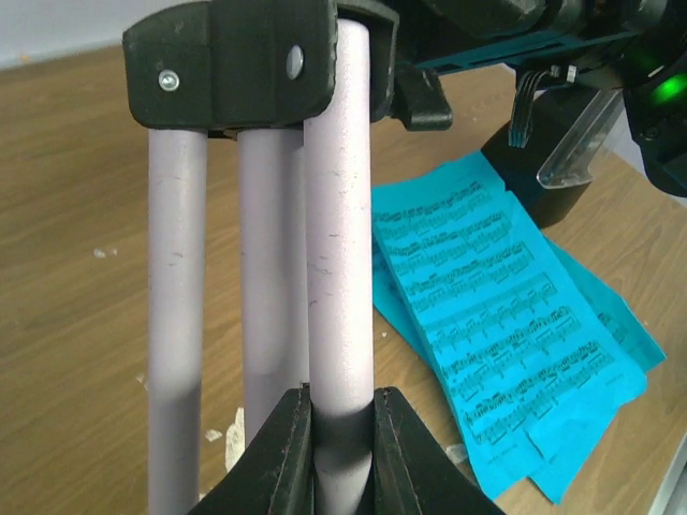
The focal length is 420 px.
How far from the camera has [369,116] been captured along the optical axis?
0.093m

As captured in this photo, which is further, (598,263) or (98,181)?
(598,263)

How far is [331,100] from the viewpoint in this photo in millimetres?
83

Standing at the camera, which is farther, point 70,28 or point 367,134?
point 70,28

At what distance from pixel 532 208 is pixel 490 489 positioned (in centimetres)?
27.9

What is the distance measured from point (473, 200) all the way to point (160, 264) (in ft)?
1.349

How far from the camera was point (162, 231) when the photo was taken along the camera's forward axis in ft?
0.324

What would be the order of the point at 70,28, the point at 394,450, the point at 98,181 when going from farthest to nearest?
the point at 70,28
the point at 98,181
the point at 394,450

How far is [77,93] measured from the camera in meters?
0.439

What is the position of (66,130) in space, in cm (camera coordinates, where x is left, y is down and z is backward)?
(27.2, -13.0, -41.0)

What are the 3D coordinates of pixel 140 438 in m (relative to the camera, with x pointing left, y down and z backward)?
(0.138, 0.121, -0.286)

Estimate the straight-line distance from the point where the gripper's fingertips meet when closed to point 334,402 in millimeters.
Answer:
18

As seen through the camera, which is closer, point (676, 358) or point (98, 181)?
point (98, 181)

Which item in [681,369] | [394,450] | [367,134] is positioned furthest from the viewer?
[681,369]

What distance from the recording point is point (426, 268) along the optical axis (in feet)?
1.353

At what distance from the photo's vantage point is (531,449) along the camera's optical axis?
0.337 m

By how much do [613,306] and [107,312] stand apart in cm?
45.5

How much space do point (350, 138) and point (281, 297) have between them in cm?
4.1

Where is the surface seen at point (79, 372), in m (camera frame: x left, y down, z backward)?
(0.188, 0.079, -0.299)

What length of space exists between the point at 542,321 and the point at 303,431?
39.0 cm

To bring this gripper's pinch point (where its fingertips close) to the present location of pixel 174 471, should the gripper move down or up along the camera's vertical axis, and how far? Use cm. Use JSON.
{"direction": "down", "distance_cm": 1.8}

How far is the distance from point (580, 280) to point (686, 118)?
0.275 m

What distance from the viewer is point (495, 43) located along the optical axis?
0.124m

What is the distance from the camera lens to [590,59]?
165 mm

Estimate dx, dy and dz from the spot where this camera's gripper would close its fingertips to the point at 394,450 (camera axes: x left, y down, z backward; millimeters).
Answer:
(-7, -6, 32)

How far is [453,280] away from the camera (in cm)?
41.2

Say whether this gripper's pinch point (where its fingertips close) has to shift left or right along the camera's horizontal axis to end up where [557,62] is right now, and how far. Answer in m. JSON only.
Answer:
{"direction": "right", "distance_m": 0.084}
